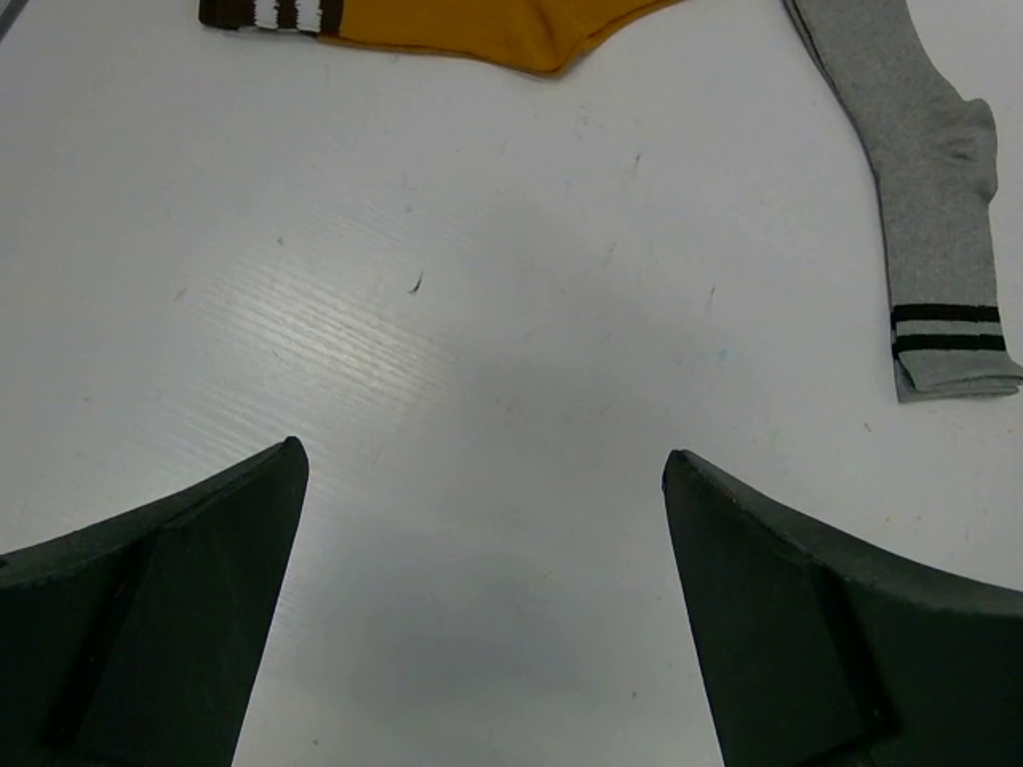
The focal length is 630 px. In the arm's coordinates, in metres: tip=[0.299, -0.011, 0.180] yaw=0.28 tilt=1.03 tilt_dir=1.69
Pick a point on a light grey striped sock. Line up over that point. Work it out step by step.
Light grey striped sock: at (929, 139)
Going straight down, the gripper lands at: (415, 463)
Gap right in the image: about 0.313 m
Gap up in the image: about 0.205 m
Image right, in the arm's axes = (cos(yaw), sin(yaw)) = (cos(0.28), sin(0.28)) = (0.961, 0.276)
Image up, in the arm's axes = (-sin(yaw), cos(yaw)) = (-0.276, 0.961)
Move = gap right * image right + gap up * image up = 0.313 * (0.961, 0.276) + 0.205 * (-0.276, 0.961) = (0.244, 0.283) m
New position = tip + move = (0.299, -0.011) + (0.244, 0.283) = (0.543, 0.272) m
Distance to move = sqrt(0.244^2 + 0.283^2) = 0.374 m
Already lined up (within 0.02 m)? 0.374 >= 0.02, so no
